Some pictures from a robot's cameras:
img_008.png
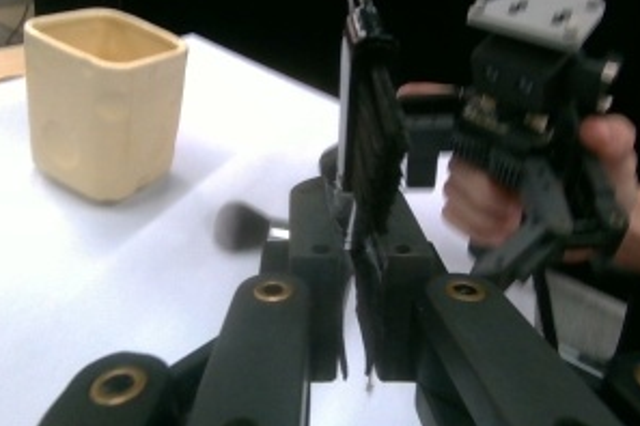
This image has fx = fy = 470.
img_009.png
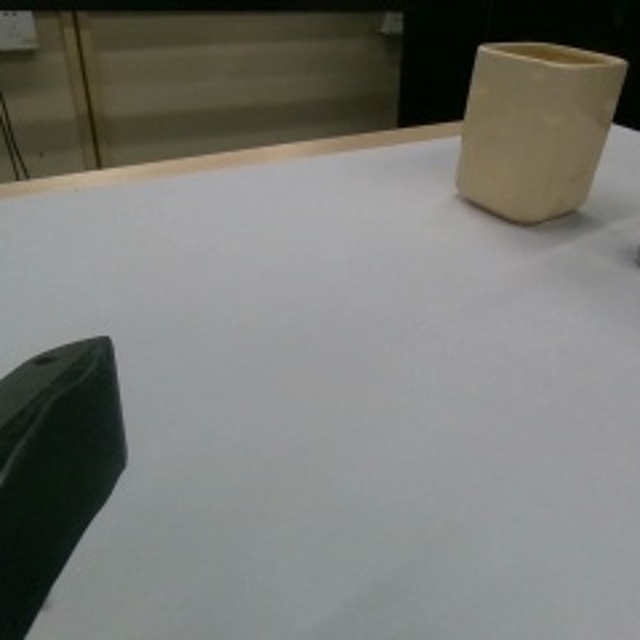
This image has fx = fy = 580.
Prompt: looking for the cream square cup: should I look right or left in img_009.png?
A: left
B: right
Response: B

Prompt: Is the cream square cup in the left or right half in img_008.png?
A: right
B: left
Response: B

